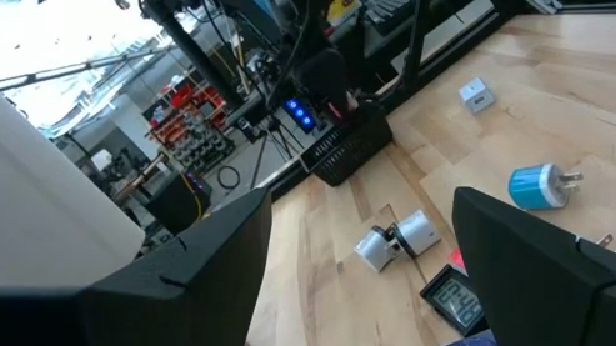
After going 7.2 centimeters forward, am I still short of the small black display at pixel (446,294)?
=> Yes
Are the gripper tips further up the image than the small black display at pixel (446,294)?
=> Yes
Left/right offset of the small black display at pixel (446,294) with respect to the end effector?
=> Right 0.080 meters
